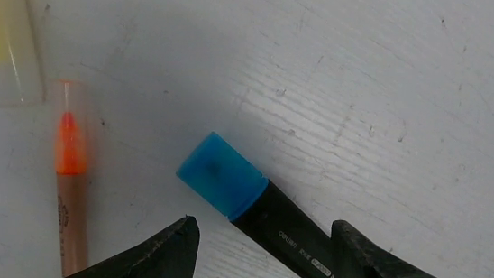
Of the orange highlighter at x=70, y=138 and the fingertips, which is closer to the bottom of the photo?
the fingertips
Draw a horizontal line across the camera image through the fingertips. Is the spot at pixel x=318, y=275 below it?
yes
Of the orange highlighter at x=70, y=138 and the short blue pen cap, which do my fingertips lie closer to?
short blue pen cap
